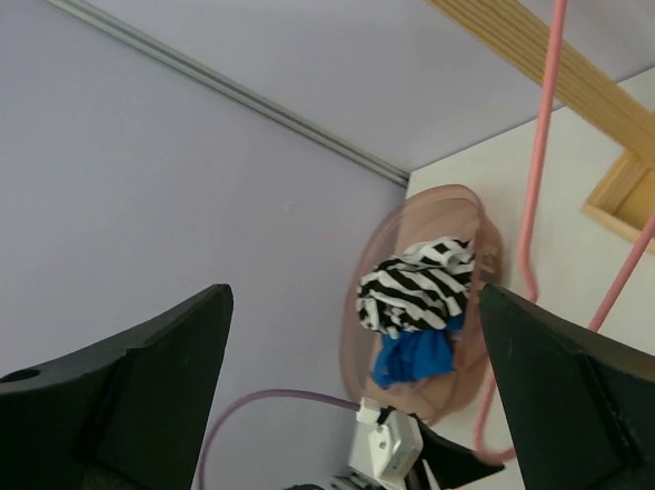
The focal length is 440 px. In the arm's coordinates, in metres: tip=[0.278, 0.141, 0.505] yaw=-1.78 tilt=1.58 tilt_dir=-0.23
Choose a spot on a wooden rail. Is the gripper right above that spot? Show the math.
Wooden rail: at (522, 37)
Where the gripper would land: right of the picture
Offset right in the picture ≈ 0.043 m (measured parallel to the ground, though from here the point appears left of the landing spot)
Offset up in the picture ≈ 0.353 m
Picture right, in the arm's axes = (cos(yaw), sin(yaw)) = (cos(-1.78), sin(-1.78)) = (-0.208, -0.978)
Picture up, in the arm's axes = (-sin(yaw), cos(yaw)) = (0.978, -0.208)
Move = offset right · picture right + offset up · picture up = 0.043 · (-0.208, -0.978) + 0.353 · (0.978, -0.208) = (0.336, -0.115) m
New position = tip + move = (0.278, 0.141) + (0.336, -0.115) = (0.614, 0.026) m
Distance to move = √(0.336² + (-0.115)²) = 0.355 m
Lined up (within 0.02 m)? 0.355 ≥ 0.02, so no
